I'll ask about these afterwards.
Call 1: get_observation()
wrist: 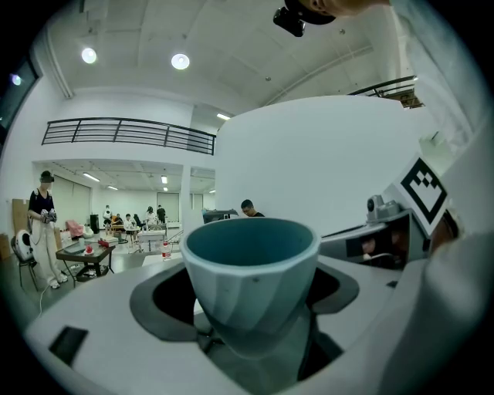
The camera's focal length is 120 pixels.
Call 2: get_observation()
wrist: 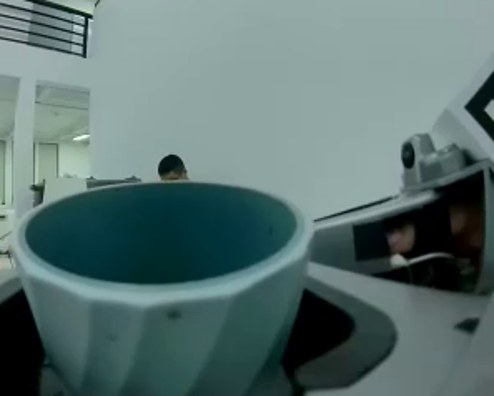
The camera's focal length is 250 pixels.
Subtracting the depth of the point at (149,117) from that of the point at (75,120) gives 241 centimeters.
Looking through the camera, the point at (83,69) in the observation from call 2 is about 253 centimeters away.
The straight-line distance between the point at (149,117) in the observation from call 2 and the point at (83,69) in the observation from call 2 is 166 centimeters.
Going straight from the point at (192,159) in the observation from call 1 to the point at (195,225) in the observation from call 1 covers 298 centimeters.
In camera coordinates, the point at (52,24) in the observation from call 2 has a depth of 219 centimeters.
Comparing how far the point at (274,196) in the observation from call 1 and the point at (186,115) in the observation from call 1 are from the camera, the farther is the point at (186,115) in the observation from call 1.
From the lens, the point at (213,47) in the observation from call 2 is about 159 centimeters away.
